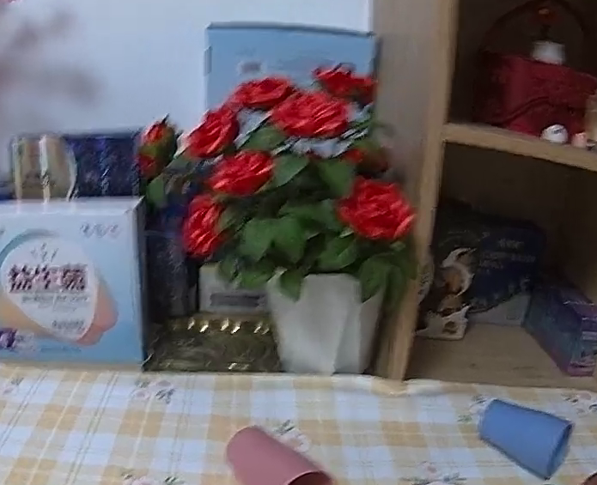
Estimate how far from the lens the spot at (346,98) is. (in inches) The camera is separated from the spot at (346,98) by 24.2 in.
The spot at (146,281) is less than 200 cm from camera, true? Yes
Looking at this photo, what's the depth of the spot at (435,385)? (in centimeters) Measured from the camera, the spot at (435,385) is 69.2 cm away.
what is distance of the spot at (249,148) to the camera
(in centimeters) Measured from the camera, the spot at (249,148) is 56.0 cm away.
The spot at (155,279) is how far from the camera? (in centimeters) The distance from the camera to the spot at (155,279) is 85.5 cm.
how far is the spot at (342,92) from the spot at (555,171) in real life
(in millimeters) Measured point to point, the spot at (555,171) and the spot at (342,92) are 576 mm apart.
